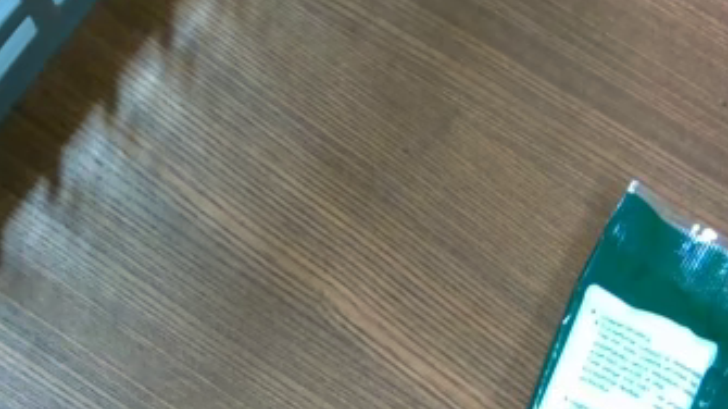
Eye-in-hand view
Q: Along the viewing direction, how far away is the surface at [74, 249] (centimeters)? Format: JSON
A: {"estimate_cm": 26.0}
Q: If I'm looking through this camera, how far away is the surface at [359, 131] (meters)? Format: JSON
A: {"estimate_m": 0.288}
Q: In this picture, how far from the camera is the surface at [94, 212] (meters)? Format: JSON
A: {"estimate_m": 0.264}
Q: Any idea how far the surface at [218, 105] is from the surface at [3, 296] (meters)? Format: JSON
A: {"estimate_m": 0.110}
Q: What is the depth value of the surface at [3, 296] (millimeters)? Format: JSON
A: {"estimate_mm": 252}
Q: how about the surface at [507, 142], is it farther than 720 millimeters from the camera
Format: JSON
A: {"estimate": false}
